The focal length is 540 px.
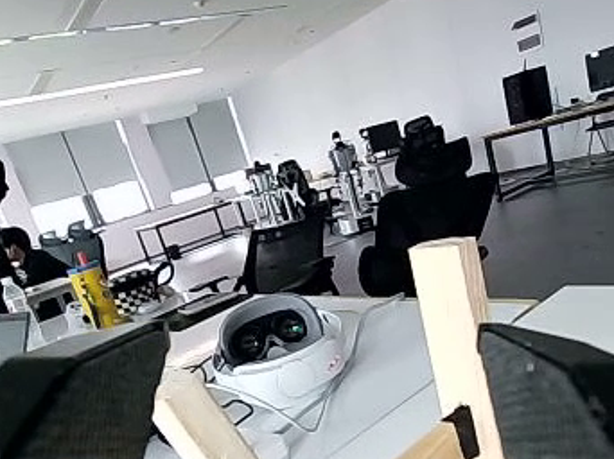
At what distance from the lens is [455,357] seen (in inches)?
11.82

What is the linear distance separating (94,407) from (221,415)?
137 millimetres

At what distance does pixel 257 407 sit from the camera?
71.3 cm

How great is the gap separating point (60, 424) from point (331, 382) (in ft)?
2.199

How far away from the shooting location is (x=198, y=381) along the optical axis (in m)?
0.199

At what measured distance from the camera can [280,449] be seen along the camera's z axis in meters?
0.561

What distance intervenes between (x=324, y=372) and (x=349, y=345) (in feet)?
0.492

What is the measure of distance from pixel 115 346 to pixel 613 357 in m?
0.068

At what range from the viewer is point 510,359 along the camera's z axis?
0.079m

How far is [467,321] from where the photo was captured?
0.960ft

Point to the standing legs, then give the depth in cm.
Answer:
(473,424), 28.8 cm

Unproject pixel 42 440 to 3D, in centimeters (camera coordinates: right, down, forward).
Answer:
(-3.0, 2.4, 6.0)

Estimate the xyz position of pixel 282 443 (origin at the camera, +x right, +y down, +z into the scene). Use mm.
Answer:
(-26, 233, 565)

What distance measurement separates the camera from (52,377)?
6.5 centimetres

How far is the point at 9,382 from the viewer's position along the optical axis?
66 millimetres
